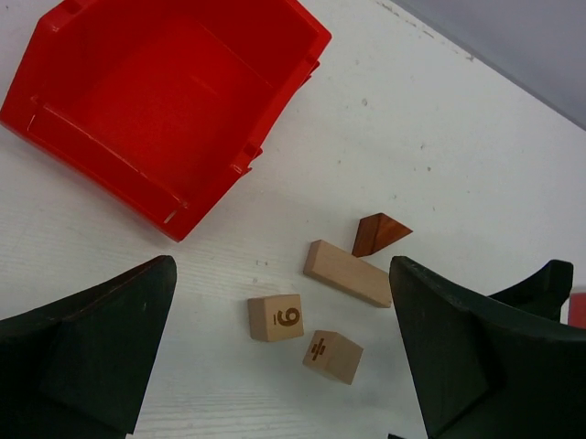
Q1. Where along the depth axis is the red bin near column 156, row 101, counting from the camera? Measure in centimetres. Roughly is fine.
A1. 26 cm

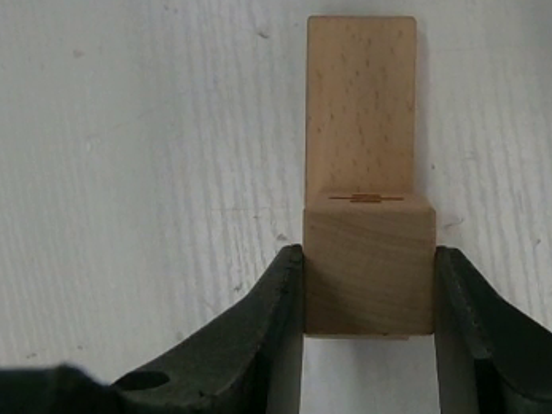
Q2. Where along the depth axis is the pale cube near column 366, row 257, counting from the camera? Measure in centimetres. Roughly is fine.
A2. 14 cm

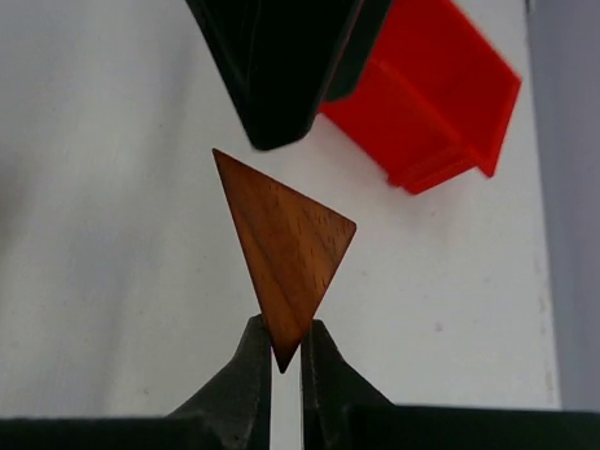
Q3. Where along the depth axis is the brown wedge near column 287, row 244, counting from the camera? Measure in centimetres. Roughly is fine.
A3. 13 cm

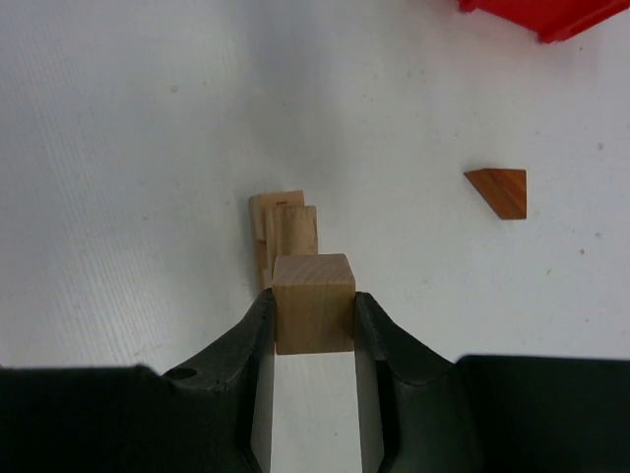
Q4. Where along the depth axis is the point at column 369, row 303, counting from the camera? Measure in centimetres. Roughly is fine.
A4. 13 cm

